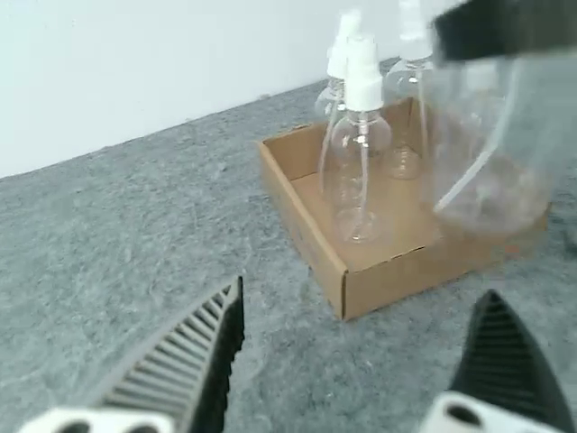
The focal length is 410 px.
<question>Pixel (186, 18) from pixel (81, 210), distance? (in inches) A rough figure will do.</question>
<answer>Close to 9 inches.</answer>
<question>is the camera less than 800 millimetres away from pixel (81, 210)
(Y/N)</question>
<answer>Y</answer>
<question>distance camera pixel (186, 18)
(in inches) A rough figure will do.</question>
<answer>The camera is 17 inches from pixel (186, 18).</answer>
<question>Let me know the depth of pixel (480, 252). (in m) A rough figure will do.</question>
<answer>About 0.28 metres.</answer>
